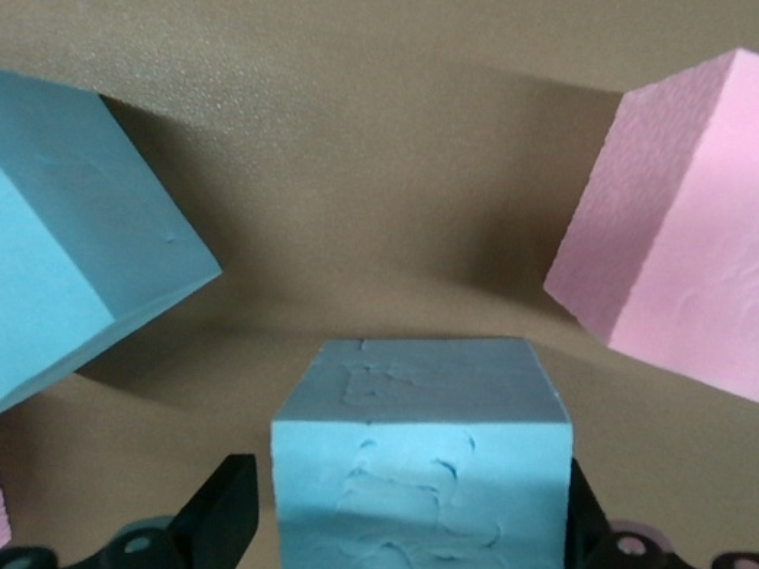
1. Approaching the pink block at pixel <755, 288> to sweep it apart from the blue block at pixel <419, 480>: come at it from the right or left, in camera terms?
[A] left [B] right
A
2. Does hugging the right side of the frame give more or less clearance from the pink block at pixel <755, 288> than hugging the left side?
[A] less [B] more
A
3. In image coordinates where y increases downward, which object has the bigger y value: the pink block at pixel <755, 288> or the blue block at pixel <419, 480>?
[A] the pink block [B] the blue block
B
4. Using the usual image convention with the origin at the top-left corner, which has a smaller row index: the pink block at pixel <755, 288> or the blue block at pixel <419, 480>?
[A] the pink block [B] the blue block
A
